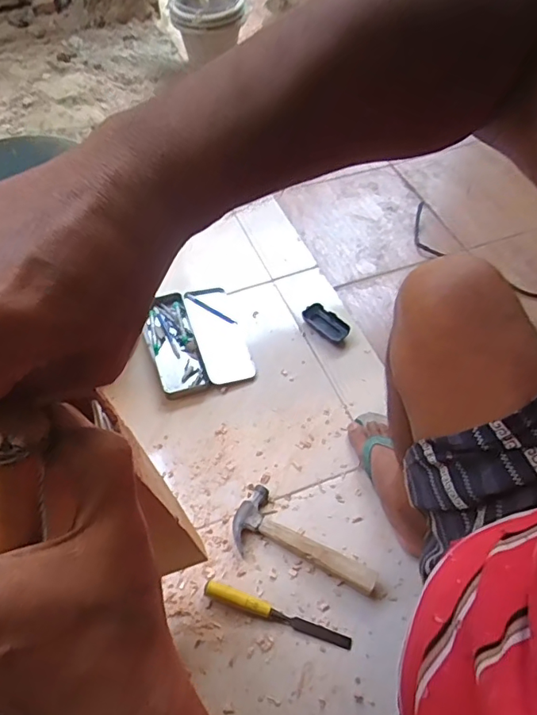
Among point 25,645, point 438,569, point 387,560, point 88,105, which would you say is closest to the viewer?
point 25,645

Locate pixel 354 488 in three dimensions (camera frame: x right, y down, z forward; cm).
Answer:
(15.5, 23.9, 92.1)

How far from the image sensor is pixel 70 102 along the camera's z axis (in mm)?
1657

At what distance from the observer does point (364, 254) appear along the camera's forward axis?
1351mm

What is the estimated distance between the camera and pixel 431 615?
0.408 meters

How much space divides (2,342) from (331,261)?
1.196m

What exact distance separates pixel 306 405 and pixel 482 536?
57.6 centimetres

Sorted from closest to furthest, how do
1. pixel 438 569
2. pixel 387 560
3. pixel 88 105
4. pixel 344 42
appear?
pixel 344 42 → pixel 438 569 → pixel 387 560 → pixel 88 105

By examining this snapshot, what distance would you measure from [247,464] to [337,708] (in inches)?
16.05

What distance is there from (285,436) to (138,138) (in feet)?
2.651

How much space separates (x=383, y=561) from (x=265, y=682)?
0.884ft

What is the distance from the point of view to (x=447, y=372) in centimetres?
53.6

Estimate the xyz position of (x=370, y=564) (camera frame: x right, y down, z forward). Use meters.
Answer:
(0.172, 0.351, 0.851)

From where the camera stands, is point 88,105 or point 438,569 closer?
point 438,569

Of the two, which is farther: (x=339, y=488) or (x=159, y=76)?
(x=159, y=76)

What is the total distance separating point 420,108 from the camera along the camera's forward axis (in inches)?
11.62

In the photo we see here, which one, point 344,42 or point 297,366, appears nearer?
point 344,42

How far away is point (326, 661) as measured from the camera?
757mm

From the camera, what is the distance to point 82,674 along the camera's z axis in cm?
19.2

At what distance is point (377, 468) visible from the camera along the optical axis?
2.906 ft

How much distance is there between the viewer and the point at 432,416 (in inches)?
22.14

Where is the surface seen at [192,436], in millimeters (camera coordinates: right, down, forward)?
(-146, 152, 969)

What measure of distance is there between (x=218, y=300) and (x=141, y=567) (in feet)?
3.232
